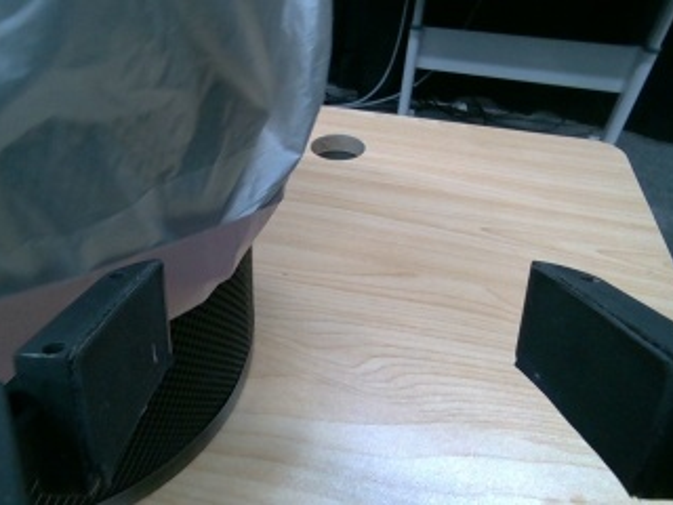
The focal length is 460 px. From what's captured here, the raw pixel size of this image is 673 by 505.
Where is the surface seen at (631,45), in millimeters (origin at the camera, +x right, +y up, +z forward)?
(942, 663, 1522)

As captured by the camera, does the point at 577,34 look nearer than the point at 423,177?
No

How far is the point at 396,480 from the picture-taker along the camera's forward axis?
19.5cm

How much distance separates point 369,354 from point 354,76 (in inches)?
76.48

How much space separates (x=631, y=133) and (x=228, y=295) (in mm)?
2106

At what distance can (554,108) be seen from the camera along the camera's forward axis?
1.903 metres

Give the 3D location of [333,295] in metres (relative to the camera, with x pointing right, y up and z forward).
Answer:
(-0.002, -0.026, 0.274)

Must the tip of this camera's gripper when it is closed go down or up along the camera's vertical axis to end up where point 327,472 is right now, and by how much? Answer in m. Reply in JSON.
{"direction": "down", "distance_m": 0.088}

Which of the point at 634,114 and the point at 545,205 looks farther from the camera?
the point at 634,114

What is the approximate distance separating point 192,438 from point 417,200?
9.37 inches

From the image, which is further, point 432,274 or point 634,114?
point 634,114

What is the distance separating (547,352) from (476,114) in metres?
2.007

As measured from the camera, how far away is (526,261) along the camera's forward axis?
305 millimetres

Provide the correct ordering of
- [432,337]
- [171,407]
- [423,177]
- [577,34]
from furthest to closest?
[577,34], [423,177], [432,337], [171,407]

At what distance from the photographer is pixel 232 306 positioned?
0.194 m

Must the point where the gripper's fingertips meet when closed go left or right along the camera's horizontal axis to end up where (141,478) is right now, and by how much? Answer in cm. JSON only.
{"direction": "left", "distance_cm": 7.8}

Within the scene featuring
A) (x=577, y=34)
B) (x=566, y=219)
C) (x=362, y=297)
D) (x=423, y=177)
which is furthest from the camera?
(x=577, y=34)

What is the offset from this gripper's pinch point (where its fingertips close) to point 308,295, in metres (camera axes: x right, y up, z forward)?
(-0.018, -0.019, 0.161)

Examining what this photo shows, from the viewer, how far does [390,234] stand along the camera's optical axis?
32.1cm

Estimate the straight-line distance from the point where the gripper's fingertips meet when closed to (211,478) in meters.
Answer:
0.130

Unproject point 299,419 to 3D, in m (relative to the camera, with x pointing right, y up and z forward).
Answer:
(-0.017, -0.078, 0.214)

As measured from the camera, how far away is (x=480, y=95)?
198.1 centimetres

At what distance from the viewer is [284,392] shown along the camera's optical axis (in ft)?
0.734

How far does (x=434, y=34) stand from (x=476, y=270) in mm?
1572

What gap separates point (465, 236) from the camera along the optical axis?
32.3 cm

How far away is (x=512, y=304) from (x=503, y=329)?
22 millimetres

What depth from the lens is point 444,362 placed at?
0.793ft
